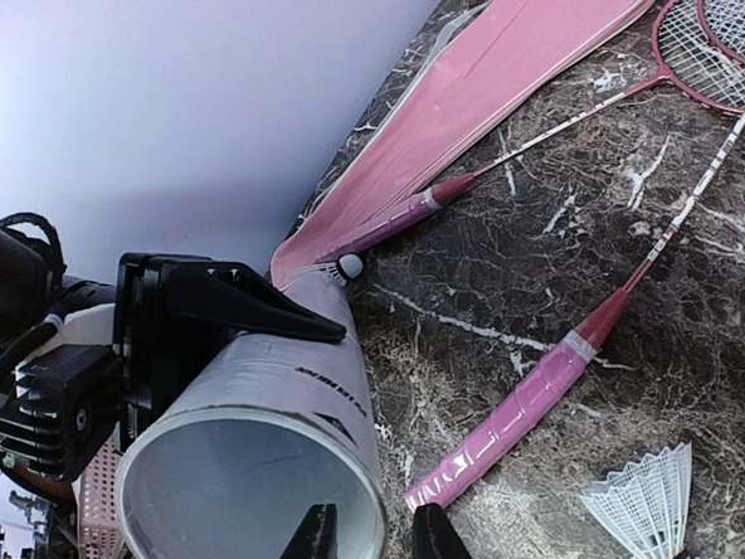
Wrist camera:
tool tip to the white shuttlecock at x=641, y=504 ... 14.9 centimetres.
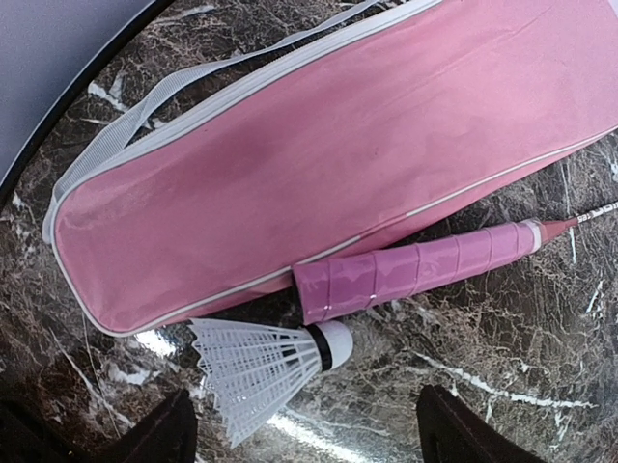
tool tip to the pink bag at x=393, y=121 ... 16.1 centimetres.
